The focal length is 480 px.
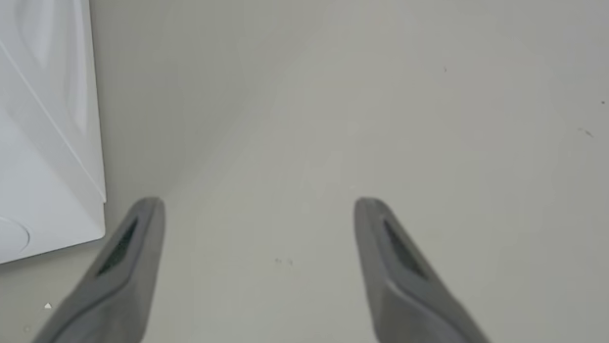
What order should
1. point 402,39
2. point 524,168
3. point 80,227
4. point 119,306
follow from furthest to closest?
point 402,39, point 524,168, point 80,227, point 119,306

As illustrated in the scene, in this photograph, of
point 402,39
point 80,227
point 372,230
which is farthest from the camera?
point 402,39

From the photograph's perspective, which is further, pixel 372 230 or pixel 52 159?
pixel 52 159

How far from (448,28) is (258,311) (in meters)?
0.46

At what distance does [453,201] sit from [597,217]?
14.4cm

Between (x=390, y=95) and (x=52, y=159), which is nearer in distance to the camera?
(x=52, y=159)

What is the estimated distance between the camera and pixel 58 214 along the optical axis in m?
0.42

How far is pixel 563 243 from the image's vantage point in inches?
20.14

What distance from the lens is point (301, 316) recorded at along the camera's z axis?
46.9 cm

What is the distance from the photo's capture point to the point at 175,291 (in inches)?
18.91

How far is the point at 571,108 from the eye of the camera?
23.76 inches

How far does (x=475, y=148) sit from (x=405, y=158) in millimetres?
79

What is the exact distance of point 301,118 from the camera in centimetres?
59.9

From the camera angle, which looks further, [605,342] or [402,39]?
[402,39]

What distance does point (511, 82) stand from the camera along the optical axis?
2.055 ft

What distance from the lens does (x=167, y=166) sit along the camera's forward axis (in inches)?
22.17

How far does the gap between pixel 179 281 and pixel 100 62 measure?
360 millimetres

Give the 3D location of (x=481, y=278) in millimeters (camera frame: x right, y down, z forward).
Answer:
(172, 106, 491)

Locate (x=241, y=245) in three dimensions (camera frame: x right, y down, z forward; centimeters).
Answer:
(-6.8, 7.9, 50.8)

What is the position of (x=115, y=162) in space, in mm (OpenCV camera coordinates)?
(-231, -12, 567)

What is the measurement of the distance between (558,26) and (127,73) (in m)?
0.58

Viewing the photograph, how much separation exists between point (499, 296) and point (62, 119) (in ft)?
1.48

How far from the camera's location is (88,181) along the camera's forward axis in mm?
469
